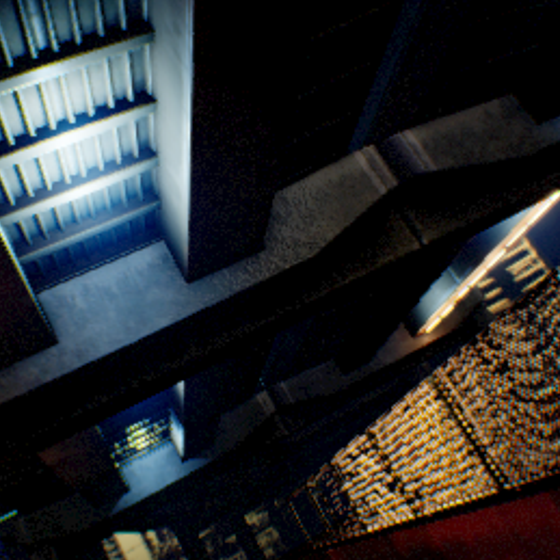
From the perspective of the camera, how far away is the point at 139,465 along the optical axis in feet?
131

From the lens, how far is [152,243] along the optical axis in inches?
663

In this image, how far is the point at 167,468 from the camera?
40.1 meters

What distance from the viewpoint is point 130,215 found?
1511 cm

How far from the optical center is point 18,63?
10067 millimetres

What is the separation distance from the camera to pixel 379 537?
401 inches

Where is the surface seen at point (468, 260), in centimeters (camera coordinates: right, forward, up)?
(967, 3595, 102)

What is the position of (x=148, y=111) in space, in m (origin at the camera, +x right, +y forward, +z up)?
(-2.37, 12.24, 3.01)

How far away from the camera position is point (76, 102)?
11.6 meters

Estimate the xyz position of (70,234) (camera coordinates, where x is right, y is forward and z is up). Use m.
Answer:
(-4.53, 14.79, 0.98)

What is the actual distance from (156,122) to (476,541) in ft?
29.7

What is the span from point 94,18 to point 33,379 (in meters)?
8.35

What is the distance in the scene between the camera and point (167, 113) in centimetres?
1190

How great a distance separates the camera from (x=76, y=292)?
1619cm
